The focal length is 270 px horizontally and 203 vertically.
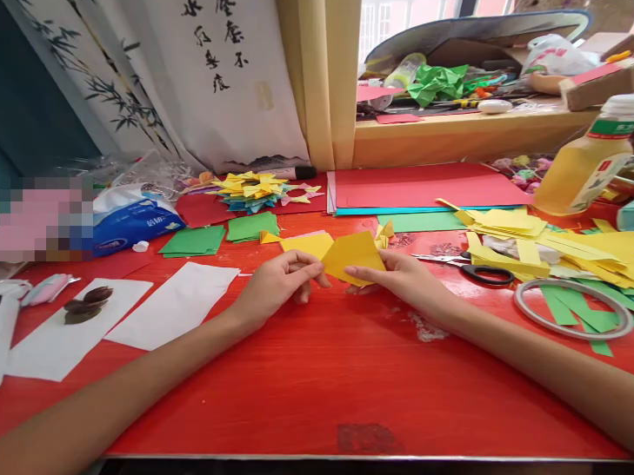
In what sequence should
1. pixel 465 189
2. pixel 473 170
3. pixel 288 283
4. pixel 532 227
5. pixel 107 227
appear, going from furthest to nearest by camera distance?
1. pixel 473 170
2. pixel 465 189
3. pixel 107 227
4. pixel 532 227
5. pixel 288 283

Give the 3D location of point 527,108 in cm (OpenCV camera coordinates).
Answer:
(40.9, -33.2, 51.3)

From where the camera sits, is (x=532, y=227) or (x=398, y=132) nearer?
(x=532, y=227)

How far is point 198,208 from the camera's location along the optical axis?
1.669 ft

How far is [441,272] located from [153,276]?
1.229 feet

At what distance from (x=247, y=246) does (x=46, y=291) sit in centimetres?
25.6

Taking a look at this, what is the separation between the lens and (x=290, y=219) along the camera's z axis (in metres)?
0.468

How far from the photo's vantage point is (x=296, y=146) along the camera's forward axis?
0.537m

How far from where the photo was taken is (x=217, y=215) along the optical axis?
488 mm

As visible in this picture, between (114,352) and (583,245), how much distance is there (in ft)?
1.793

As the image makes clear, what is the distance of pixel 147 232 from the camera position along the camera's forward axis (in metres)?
0.431

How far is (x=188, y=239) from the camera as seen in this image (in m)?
0.441

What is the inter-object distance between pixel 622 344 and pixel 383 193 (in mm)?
371

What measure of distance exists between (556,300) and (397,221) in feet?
0.735

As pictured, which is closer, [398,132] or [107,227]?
[107,227]

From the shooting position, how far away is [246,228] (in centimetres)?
45.4

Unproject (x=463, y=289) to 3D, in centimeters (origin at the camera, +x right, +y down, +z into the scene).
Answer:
(16.5, 7.7, 31.4)

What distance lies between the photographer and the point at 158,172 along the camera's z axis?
22.37 inches

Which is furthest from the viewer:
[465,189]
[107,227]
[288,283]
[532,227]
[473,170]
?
[473,170]

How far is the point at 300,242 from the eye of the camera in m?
0.407

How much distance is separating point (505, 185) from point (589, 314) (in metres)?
0.317

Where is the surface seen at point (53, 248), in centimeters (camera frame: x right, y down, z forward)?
(-41.4, 2.3, 43.6)

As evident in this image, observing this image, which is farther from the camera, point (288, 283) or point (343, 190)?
point (343, 190)
